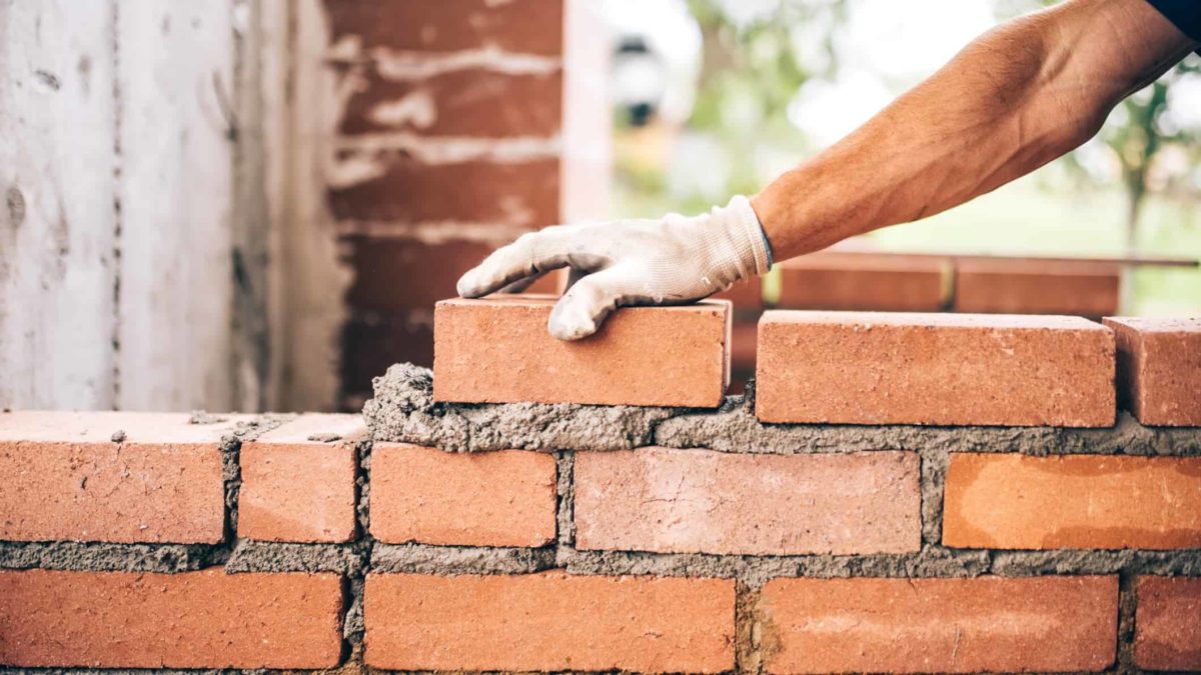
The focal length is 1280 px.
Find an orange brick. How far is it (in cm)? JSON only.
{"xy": [547, 622], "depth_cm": 82.6}
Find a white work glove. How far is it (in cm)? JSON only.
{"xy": [631, 262], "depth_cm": 82.8}
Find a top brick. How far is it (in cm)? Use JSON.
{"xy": [933, 369], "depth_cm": 80.0}
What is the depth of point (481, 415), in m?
0.818
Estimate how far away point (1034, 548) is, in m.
0.817
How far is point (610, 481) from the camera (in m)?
0.818
